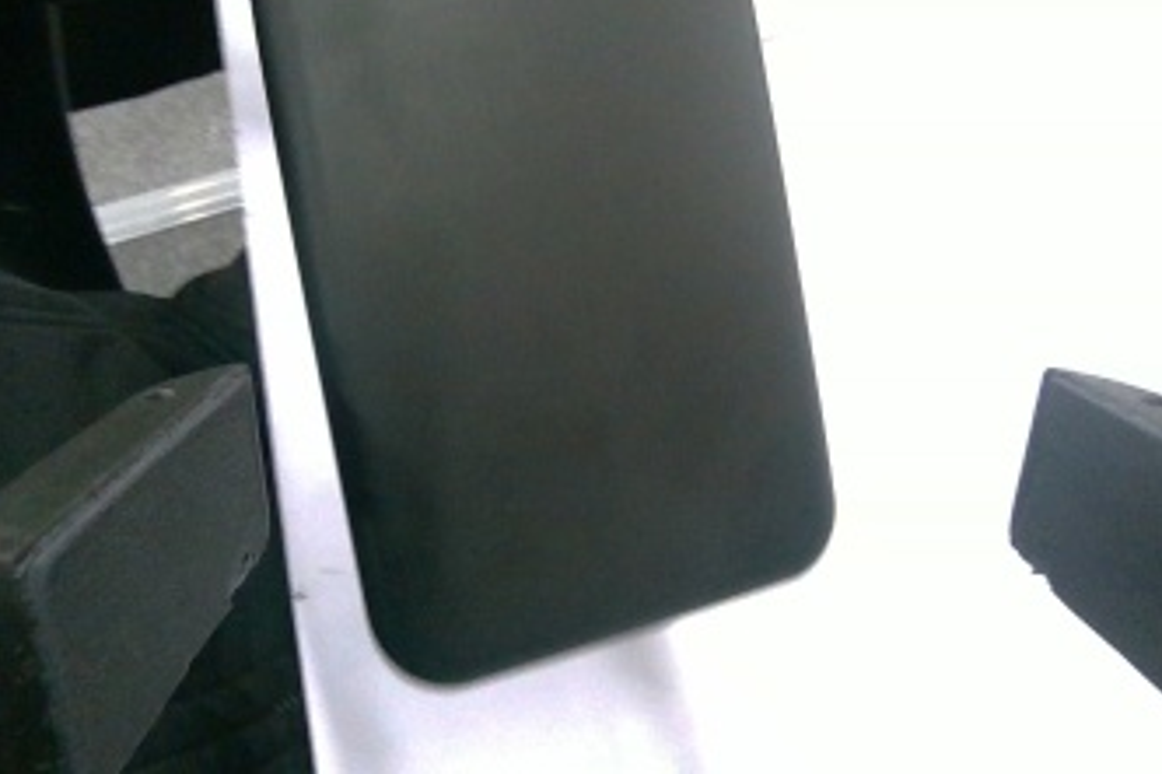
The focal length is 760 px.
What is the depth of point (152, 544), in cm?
7.9
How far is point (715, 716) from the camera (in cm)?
17.5
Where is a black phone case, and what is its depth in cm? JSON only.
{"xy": [523, 117], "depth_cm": 9.5}
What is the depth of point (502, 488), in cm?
9.3
